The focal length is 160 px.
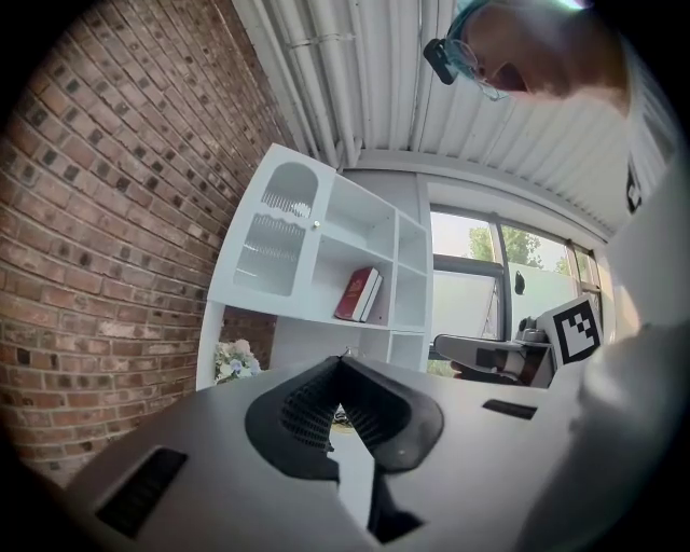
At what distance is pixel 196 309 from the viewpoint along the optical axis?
0.545 m

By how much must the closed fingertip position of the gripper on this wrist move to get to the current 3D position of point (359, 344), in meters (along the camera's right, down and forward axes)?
(0.082, 0.328, 0.755)

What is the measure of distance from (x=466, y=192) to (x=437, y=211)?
37.6cm

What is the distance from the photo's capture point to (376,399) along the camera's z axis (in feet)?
0.229

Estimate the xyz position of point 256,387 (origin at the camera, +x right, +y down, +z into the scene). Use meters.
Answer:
(-0.042, 0.054, 0.064)

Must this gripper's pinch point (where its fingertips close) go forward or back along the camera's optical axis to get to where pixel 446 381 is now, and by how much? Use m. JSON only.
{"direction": "back", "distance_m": 0.044}

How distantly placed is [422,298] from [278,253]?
0.792m

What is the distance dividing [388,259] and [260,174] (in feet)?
2.121

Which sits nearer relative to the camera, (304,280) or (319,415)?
(319,415)

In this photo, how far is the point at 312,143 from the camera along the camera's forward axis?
1.065m

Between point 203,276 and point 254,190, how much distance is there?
428 mm

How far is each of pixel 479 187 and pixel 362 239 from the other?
1.483 metres

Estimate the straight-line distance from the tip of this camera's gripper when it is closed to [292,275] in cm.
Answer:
44.3

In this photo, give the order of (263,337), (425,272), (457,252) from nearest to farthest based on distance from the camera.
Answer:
(425,272) → (263,337) → (457,252)

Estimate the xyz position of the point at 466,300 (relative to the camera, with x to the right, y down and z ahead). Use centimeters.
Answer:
(124.6, 24.6, 141.9)

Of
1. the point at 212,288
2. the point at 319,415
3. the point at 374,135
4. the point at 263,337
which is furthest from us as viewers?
the point at 374,135

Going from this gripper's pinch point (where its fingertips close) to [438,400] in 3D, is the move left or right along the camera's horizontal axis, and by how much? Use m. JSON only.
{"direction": "right", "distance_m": 0.031}

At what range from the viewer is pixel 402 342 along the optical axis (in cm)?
92.8

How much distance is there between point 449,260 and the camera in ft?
4.591

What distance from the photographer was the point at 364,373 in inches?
3.23

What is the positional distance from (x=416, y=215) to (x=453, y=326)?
1.121 meters

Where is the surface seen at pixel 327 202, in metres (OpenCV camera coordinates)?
(-0.064, -0.294, 0.612)

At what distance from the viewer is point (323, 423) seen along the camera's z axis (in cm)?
8.2

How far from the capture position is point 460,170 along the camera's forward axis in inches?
47.78

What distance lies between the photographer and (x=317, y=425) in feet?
0.247

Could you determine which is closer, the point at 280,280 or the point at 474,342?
the point at 474,342
